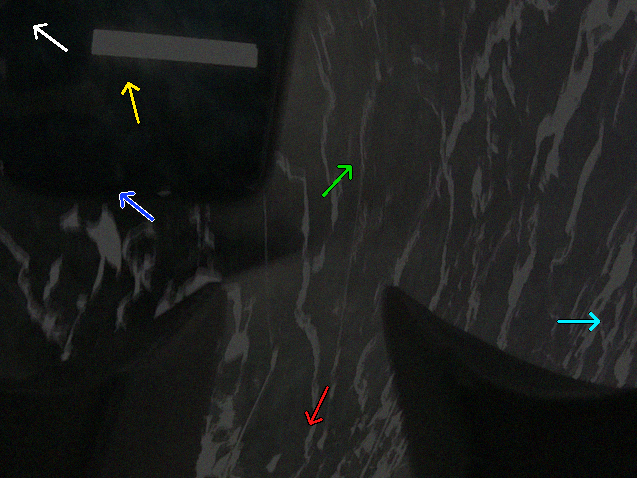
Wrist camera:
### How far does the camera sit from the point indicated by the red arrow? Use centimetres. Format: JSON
{"answer_cm": 20.4}

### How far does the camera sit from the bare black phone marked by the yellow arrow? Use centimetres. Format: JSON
{"answer_cm": 11.6}

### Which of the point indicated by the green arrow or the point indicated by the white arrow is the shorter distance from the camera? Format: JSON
{"answer": "point indicated by the white arrow"}

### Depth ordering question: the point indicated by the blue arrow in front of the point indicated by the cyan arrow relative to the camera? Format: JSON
{"answer": true}

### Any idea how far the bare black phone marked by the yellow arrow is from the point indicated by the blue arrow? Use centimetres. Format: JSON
{"answer_cm": 3.1}

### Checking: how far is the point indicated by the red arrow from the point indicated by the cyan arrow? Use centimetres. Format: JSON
{"answer_cm": 25.2}

